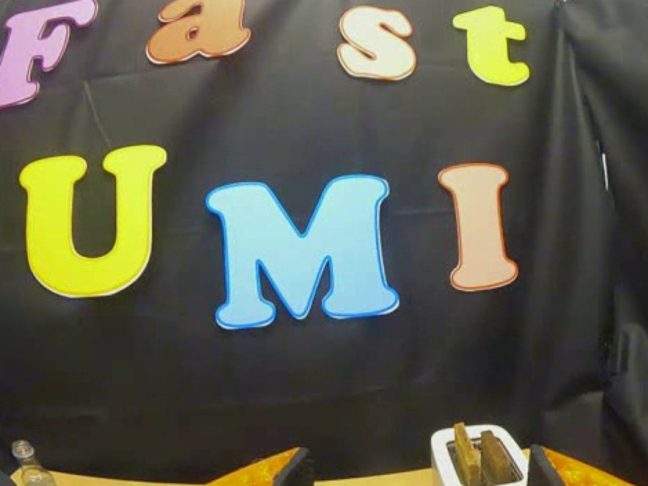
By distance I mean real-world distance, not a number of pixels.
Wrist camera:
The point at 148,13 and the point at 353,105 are 23.1 inches apart.
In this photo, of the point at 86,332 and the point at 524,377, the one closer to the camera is the point at 86,332.
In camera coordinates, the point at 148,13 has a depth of 34.3 inches.
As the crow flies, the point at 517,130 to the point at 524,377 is 28.2 inches.
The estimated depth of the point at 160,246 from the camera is 33.5 inches.
